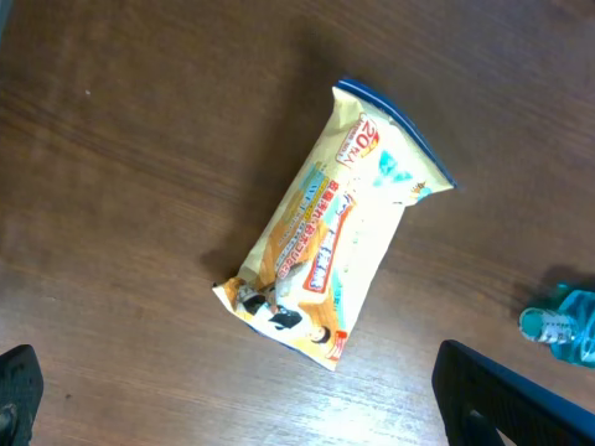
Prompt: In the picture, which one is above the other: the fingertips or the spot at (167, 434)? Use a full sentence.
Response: The fingertips appear above the spot at (167, 434) in the picture.

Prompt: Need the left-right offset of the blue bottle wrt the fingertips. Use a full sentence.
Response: The side-to-side move that centers the gripper on the blue bottle is 12.6in right.

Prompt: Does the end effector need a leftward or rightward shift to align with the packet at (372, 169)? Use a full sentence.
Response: To reach the packet, the hand has to go right.

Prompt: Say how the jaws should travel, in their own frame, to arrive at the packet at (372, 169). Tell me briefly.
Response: It's 4.0in right, 1.0in down and 8.8in forward in the gripper's frame.

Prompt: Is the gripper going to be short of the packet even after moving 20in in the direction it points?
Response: no

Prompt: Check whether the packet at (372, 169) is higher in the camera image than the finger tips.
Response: Yes.

